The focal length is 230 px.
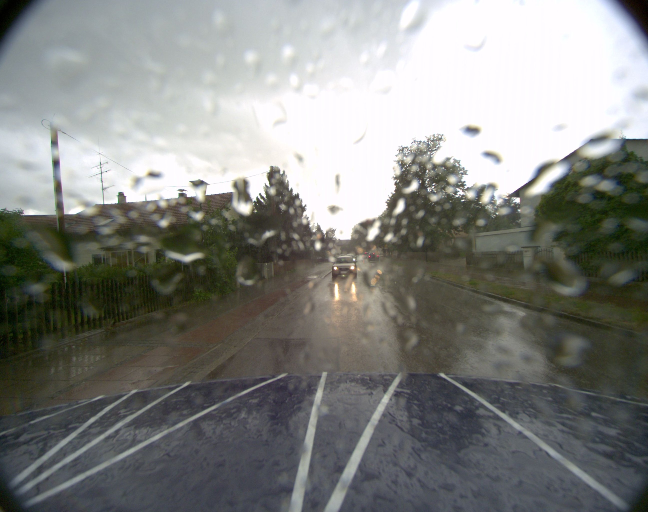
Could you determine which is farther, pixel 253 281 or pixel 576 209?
pixel 253 281

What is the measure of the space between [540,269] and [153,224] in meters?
23.4

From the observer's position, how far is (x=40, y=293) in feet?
12.3

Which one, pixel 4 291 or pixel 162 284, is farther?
pixel 162 284

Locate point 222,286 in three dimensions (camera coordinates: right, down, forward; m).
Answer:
(-4.24, 1.14, 9.38)

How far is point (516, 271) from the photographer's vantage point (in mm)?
11826

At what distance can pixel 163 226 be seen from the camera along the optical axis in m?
15.8

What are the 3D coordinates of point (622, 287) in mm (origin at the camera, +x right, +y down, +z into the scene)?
(9615, 945, 7365)

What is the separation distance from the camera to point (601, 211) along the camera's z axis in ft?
26.0

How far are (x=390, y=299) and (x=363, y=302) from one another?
1157mm

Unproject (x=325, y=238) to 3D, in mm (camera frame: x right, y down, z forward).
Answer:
(96, -4823, 55068)

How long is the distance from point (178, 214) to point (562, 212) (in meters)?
22.3

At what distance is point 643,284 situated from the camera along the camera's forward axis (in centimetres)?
700

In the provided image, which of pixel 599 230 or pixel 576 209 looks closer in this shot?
pixel 599 230

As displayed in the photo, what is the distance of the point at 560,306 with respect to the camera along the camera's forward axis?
5893 mm

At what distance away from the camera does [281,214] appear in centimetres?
2626

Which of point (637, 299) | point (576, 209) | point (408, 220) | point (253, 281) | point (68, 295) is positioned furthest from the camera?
point (408, 220)

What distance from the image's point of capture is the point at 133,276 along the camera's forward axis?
830 centimetres

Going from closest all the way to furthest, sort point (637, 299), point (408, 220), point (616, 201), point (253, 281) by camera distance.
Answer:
1. point (637, 299)
2. point (616, 201)
3. point (253, 281)
4. point (408, 220)

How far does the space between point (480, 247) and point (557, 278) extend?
15.3 metres

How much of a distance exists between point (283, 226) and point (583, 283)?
65.2 ft

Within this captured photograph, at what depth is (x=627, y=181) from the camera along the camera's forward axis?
768cm

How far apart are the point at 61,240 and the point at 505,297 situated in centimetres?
1393
